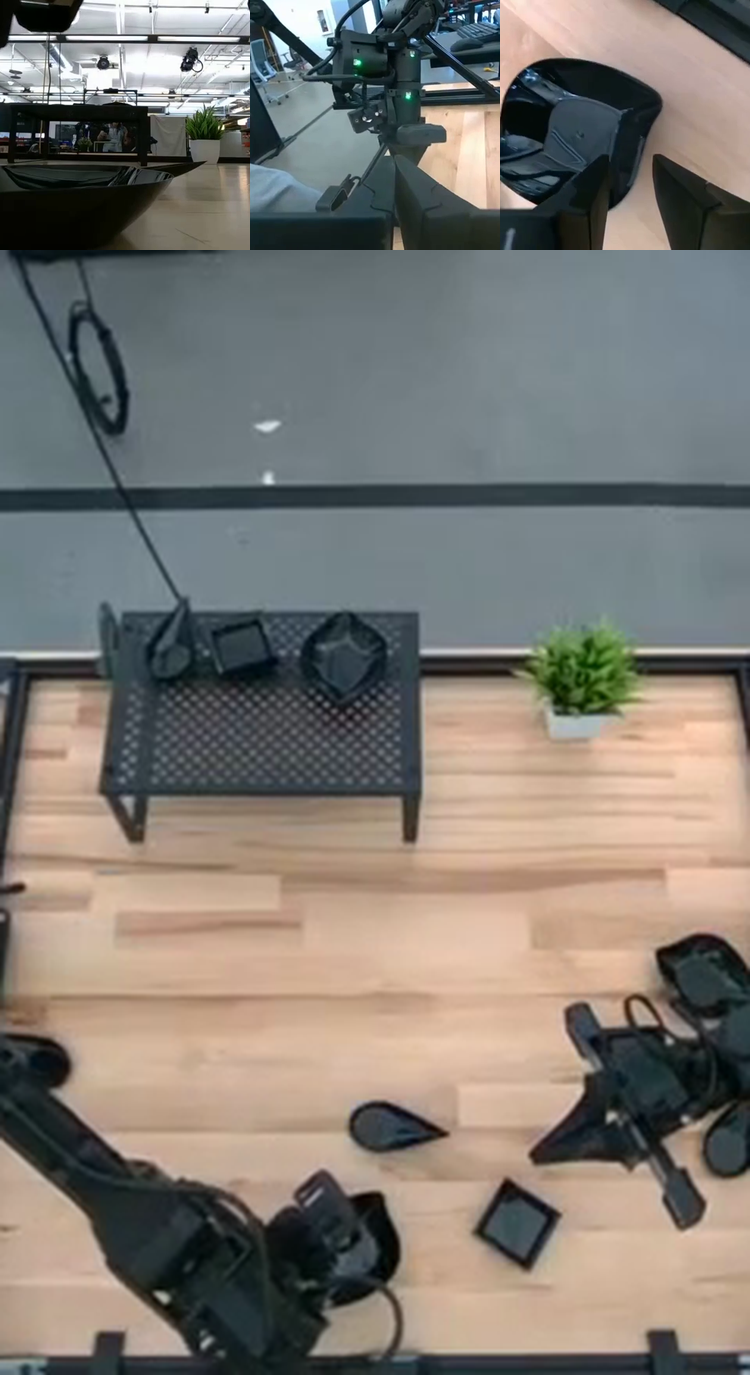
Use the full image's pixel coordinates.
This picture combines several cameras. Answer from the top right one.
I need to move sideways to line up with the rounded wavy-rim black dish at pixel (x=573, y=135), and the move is 29 mm left.
